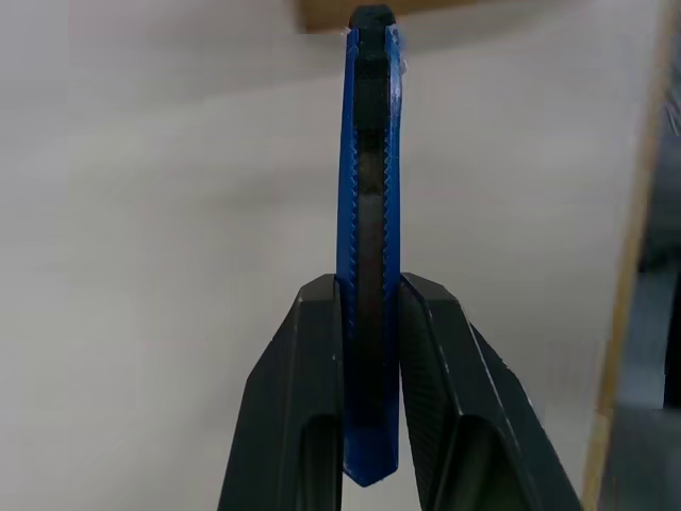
> What depth would a depth sensor at the camera report for the point at [603, 367]?
About 12.3 centimetres
> How distant is the point at [309, 14] from the point at [300, 329]?
About 15.3 centimetres
> Am I right that the point at [309, 14] is closer to the camera than the point at [397, 258], or not? Reply YES or NO.
NO
> What's farther from the viewpoint: the point at [413, 338] or the point at [348, 128]?
The point at [348, 128]
> Between the point at [603, 367] and the point at [348, 128], what's the distance?
About 10.2 centimetres
